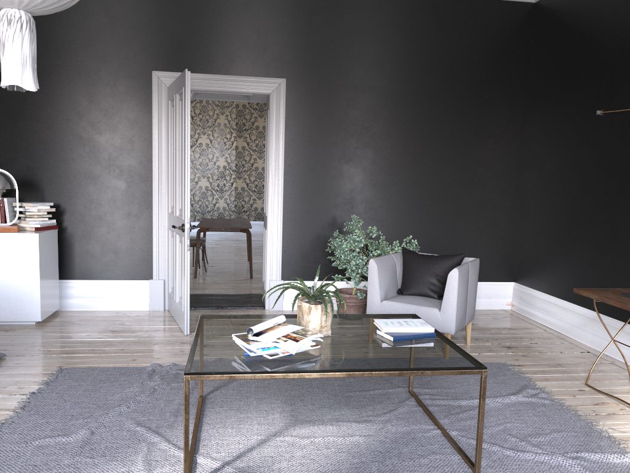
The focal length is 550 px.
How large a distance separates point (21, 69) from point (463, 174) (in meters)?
4.77

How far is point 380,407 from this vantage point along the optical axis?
3.52 m

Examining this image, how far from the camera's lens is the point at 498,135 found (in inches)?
247

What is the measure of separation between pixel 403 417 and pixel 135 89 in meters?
4.28

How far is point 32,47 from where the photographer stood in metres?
2.77

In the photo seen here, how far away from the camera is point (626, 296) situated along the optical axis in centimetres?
380

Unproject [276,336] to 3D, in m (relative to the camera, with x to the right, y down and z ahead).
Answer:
(-0.19, 0.44, 2.71)

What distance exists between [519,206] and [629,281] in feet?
6.46

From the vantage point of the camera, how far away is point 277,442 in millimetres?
3006

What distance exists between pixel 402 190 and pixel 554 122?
5.69 ft

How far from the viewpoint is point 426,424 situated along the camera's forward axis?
330 centimetres

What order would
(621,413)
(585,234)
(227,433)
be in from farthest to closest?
(585,234) → (621,413) → (227,433)

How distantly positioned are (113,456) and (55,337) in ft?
7.92

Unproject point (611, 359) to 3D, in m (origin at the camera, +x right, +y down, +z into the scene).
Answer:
(2.56, 0.97, 4.71)

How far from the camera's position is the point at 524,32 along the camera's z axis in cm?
618

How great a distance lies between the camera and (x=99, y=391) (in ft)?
11.9

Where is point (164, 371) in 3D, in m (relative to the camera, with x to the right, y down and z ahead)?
(-1.11, 0.91, 4.02)

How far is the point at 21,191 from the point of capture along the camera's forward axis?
5635mm

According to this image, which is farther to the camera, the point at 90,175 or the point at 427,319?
the point at 90,175

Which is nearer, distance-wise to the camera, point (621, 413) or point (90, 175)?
point (621, 413)

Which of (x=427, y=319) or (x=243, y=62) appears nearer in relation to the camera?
(x=427, y=319)

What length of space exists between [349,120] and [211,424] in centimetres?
386

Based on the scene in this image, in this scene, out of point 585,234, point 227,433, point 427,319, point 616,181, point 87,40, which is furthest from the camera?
point 87,40
